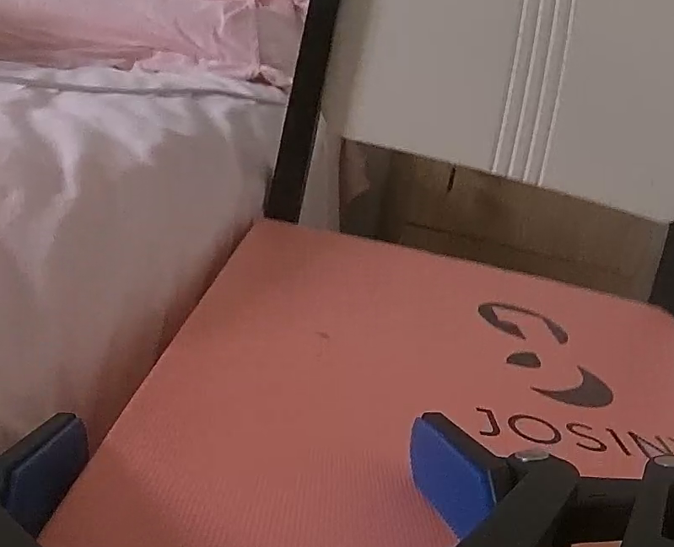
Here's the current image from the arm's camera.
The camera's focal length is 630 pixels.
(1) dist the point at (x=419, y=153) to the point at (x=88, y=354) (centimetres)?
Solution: 31.2 centimetres
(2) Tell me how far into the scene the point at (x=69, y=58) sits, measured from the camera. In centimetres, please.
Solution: 79.2 centimetres
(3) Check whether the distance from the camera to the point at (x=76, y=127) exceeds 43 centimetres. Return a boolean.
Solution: False
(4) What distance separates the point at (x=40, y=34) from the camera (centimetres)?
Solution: 80.9 centimetres
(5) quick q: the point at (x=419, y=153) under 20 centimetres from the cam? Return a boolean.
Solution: False
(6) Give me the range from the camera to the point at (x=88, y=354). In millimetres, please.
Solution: 188 millimetres
